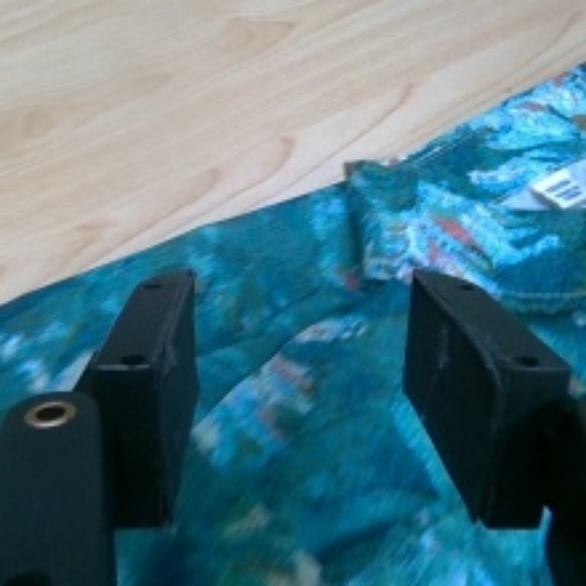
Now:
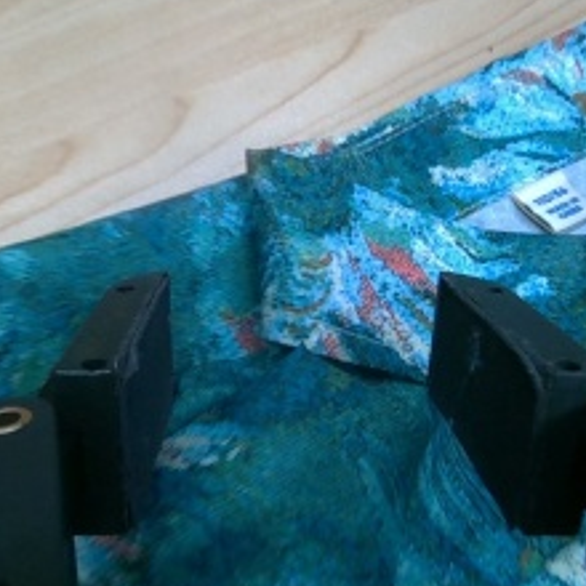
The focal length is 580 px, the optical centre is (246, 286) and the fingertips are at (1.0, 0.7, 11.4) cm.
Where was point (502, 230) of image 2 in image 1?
[523, 209]
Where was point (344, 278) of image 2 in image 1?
[417, 238]
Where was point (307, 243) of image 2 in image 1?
[391, 216]
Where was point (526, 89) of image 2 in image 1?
[534, 115]
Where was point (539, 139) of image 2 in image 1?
[547, 148]
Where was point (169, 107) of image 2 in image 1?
[279, 145]
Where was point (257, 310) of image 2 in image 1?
[358, 265]
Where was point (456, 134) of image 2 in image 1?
[486, 149]
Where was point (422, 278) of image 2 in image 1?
[469, 238]
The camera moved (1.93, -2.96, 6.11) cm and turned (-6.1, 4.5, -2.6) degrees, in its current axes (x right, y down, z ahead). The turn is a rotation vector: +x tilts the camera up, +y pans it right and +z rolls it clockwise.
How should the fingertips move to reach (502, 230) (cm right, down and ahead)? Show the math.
Match in image 1: (523, 209)
Lens distortion: small
With the camera's turn undone = (523, 209) rotated by (6.1, -4.5, 2.6) degrees = (478, 160)
Parallax in y = 160 - 230 = -70 px
Pixels from centre = 160 - 286 = -126 px
Depth = (focal length × move down - pixels from centre × move ahead) / parallax = (580 × (-2.96) - (-126) × 6.11) / (-70) = (-1716.8 - (-769.86)) / (-70) = -946.94 / (-70) = 13.5 cm
Right of the camera = (x - centre x) × depth / focal length = (502 - 246) × 13.5 / 580 = 6.0 cm
Down from the camera = (y - centre y) × depth / focal length = (230 - 286) × 13.5 / 580 = -1.3 cm
Offset = (right, down, depth) - fingertips = (6.0, -1.3, 13.5) - (1.0, 0.7, 11.4) = (5.0, -2.0, 2.1) cm
Between the fingers? no
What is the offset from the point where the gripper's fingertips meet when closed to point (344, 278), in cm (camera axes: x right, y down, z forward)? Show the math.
Match in image 1: (417, 238)
Lens distortion: small
With the camera's turn undone = (417, 238) rotated by (6.1, -4.5, 2.6) degrees = (374, 183)
Parallax in y = 183 - 278 = -95 px
Pixels from centre = 183 - 286 = -103 px
Depth = (focal length × move down - pixels from centre × move ahead) / parallax = (580 × (-2.96) - (-103) × 6.11) / (-95) = (-1716.8 - (-629.33)) / (-95) = -1087.47 / (-95) = 11.4 cm
Right of the camera = (x - centre x) × depth / focal length = (344 - 246) × 11.4 / 580 = 1.9 cm
Down from the camera = (y - centre y) × depth / focal length = (278 - 286) × 11.4 / 580 = -0.2 cm
Offset = (right, down, depth) - fingertips = (1.9, -0.2, 11.4) - (1.0, 0.7, 11.4) = (0.9, -0.9, 0.0) cm
Between the fingers? yes
